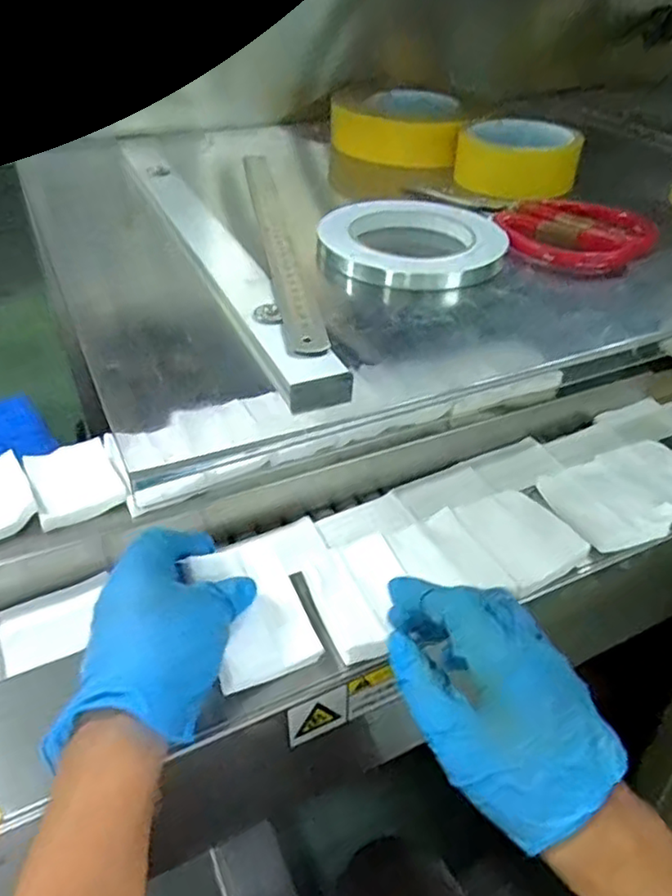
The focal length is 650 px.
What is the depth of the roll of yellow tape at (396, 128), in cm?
57.2
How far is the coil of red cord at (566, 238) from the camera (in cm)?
42.5
